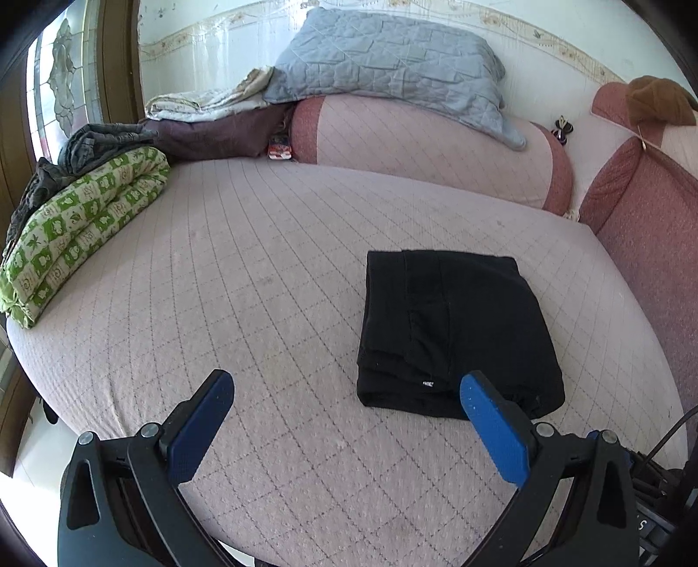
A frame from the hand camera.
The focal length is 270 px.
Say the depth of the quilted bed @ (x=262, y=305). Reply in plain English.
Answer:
Measured from the camera, the quilted bed @ (x=262, y=305) is 28 cm away.
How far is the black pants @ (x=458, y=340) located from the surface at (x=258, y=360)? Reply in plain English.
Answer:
The real-world distance between the black pants @ (x=458, y=340) and the surface at (x=258, y=360) is approximately 17 cm.
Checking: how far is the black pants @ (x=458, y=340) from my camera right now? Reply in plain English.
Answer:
In this image, the depth of the black pants @ (x=458, y=340) is roughly 20 cm.
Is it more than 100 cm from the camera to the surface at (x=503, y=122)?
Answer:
Nope.
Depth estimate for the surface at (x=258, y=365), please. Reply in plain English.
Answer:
The picture puts the surface at (x=258, y=365) at a depth of 22 cm.
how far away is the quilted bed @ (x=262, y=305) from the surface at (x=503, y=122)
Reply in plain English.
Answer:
The 3D distance between the surface at (x=503, y=122) and the quilted bed @ (x=262, y=305) comes to 64 cm.
